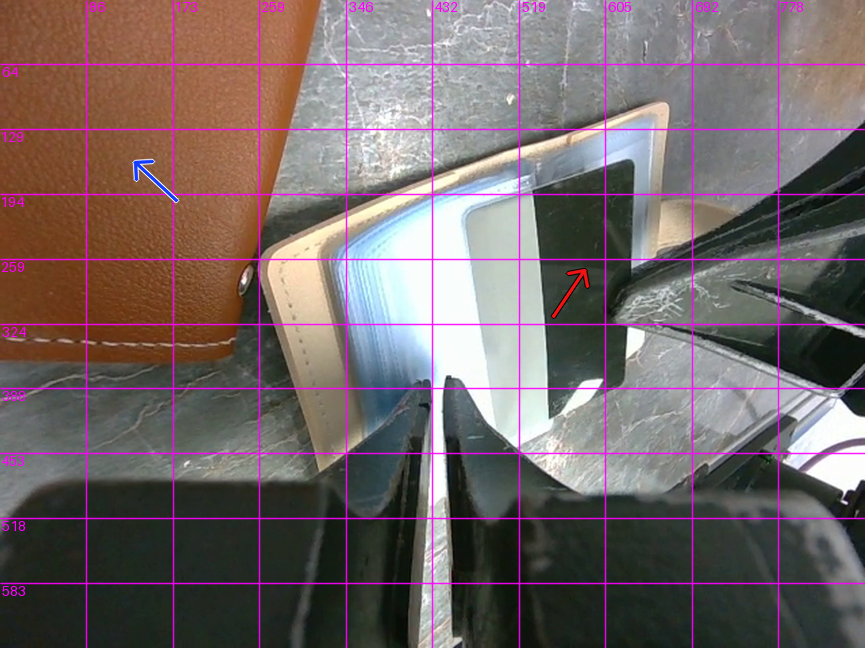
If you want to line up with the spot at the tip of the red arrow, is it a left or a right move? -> Right
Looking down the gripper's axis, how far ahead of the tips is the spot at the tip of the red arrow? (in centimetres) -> 3.9cm
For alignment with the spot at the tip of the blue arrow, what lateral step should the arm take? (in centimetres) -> Left: 4.5cm
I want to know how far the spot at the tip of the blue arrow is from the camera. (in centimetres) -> 8.0cm
